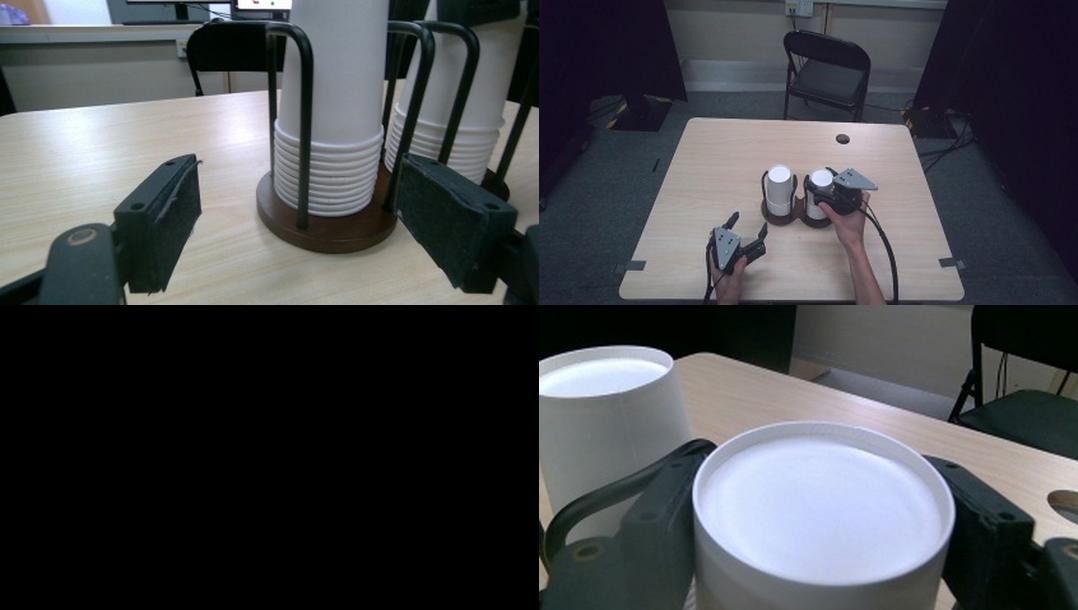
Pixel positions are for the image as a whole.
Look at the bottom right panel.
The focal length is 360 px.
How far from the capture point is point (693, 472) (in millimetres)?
90

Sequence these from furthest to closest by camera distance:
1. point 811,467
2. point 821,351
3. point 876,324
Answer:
point 821,351 → point 876,324 → point 811,467

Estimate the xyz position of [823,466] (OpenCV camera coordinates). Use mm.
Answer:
(4, 2, 97)

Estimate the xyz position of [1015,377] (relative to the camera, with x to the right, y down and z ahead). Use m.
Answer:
(0.709, -0.276, 1.305)

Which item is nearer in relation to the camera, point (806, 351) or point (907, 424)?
point (907, 424)

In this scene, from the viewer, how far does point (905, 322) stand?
1.444 metres

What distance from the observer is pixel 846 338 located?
1.603m

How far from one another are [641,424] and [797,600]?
0.089 metres

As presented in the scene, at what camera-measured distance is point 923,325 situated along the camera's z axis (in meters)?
1.411

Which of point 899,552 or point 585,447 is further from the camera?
point 585,447

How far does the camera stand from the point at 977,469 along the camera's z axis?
358 mm

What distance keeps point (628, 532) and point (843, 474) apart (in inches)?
2.08

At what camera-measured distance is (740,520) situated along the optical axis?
77mm

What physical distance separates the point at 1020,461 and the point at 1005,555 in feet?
1.138

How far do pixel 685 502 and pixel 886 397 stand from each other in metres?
1.508

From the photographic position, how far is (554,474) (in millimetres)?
123

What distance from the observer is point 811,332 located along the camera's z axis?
1.685 metres
